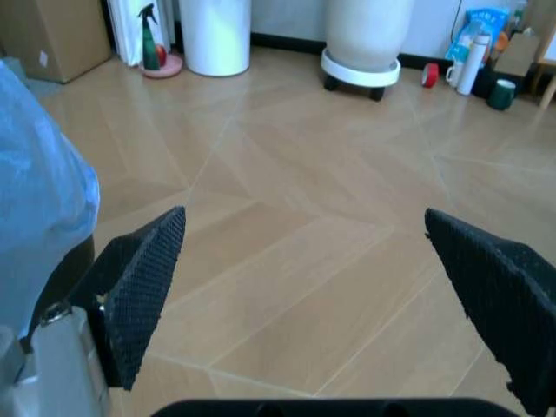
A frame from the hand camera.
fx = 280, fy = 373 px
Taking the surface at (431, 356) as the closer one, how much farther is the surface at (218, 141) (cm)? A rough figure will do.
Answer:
47
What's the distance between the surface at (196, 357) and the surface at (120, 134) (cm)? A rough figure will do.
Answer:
77
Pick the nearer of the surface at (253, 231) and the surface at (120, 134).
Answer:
surface at (253, 231)
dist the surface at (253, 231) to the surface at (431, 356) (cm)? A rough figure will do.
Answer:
46
